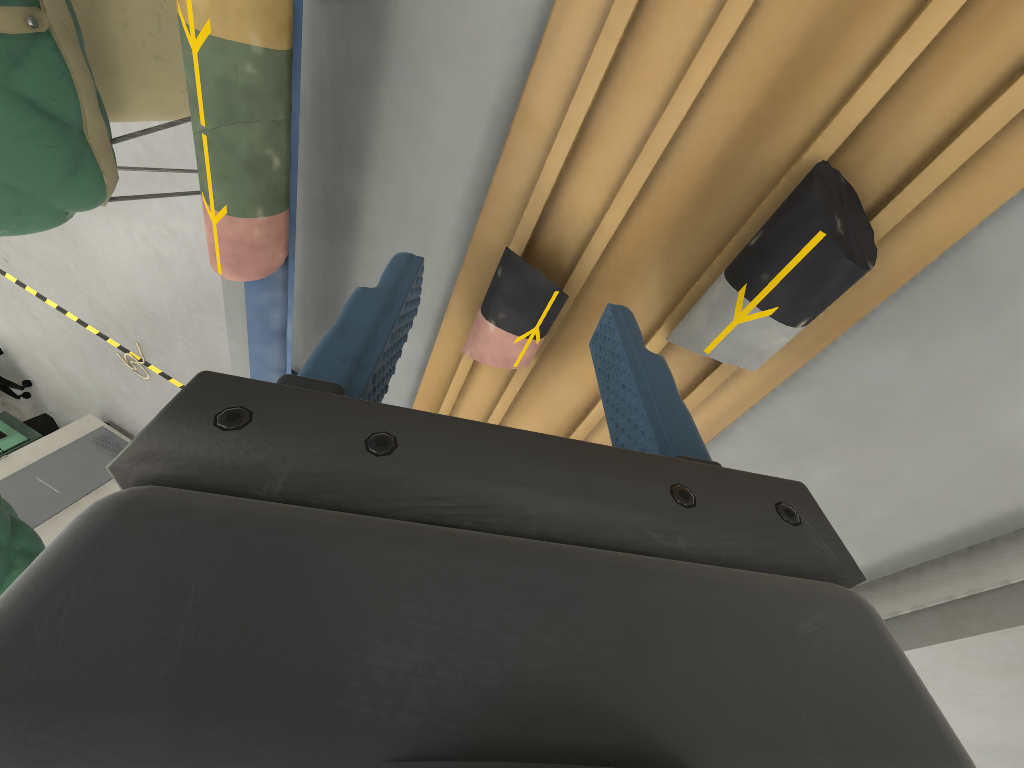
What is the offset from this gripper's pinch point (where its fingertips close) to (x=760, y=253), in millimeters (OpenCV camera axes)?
(114, -29, 32)

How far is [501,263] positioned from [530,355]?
0.064 metres

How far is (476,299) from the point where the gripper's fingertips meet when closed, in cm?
15.0

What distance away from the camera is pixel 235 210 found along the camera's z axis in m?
0.235

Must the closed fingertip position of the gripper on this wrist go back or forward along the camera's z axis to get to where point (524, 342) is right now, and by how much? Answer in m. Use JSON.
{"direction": "forward", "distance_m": 0.098}

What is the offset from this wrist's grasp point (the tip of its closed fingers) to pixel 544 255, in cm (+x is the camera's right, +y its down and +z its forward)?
(2.1, -5.3, 10.7)

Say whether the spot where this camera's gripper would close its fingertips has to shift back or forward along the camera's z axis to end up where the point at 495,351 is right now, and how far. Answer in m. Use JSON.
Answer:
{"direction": "forward", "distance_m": 0.104}

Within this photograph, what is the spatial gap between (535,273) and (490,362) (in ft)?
0.229

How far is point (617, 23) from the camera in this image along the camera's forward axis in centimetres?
18.0

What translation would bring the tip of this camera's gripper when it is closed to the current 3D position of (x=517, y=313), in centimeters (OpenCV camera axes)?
(0.3, -1.1, 8.3)

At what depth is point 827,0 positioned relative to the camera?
0.158 metres

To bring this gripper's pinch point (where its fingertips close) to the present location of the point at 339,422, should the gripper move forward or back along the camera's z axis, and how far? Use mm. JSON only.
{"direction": "back", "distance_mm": 89}

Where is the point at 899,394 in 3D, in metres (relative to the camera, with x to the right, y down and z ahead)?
(0.230, 0.006, 0.233)

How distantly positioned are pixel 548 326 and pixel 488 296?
0.042 meters

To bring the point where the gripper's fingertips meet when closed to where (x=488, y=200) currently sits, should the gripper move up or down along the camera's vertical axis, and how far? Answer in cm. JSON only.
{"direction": "up", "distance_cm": 8.6}

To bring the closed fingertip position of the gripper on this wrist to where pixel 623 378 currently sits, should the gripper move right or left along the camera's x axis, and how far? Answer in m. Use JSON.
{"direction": "right", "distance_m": 0.034}

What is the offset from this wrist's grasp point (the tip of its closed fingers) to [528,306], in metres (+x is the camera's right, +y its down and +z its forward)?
(0.009, -0.014, 0.079)

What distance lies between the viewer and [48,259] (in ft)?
7.236

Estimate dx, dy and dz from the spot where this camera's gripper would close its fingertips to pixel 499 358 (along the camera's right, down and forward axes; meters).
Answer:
(-0.008, 0.014, 0.107)

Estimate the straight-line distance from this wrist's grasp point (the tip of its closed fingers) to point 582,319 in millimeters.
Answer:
131
